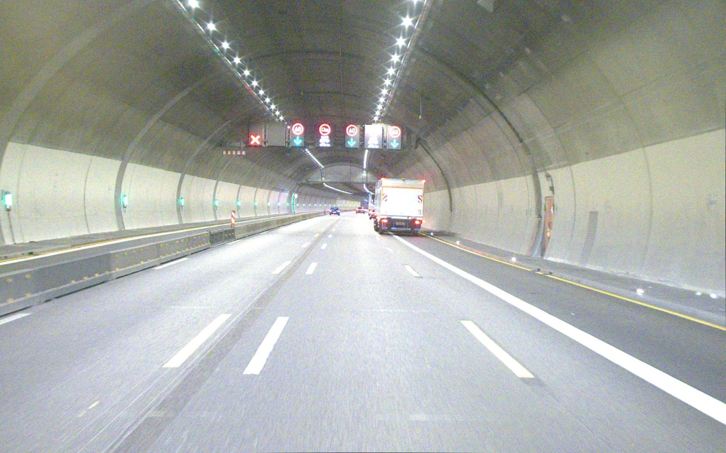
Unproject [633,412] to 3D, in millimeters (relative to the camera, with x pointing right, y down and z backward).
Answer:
(2106, 1462, -10012)

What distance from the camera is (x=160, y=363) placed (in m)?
12.7

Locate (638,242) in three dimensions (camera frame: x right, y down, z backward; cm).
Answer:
(676, 49, -3150)

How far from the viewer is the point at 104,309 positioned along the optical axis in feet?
60.9

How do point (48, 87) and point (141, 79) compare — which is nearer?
point (48, 87)

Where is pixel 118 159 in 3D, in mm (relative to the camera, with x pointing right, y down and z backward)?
(-9737, -2482, -52160)

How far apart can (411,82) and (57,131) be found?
23050mm

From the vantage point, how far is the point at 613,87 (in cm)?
3021

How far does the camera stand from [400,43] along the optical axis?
48.7 metres

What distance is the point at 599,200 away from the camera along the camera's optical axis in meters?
37.1

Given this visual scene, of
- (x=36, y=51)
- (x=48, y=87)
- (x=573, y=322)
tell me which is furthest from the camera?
(x=48, y=87)

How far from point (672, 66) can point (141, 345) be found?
1411 cm

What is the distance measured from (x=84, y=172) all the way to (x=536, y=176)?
1683 centimetres

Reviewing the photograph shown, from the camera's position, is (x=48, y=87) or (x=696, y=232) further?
(x=48, y=87)

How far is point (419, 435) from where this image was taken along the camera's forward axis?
28.9 feet

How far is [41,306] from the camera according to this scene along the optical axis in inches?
734

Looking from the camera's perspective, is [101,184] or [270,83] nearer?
[101,184]

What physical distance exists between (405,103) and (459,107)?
49.0ft

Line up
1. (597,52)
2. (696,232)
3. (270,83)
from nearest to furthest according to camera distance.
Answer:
(696,232) → (597,52) → (270,83)

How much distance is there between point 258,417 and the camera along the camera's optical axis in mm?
9340

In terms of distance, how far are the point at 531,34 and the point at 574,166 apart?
8.32 m

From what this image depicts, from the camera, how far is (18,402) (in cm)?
995

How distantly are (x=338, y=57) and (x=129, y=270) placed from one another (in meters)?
33.9
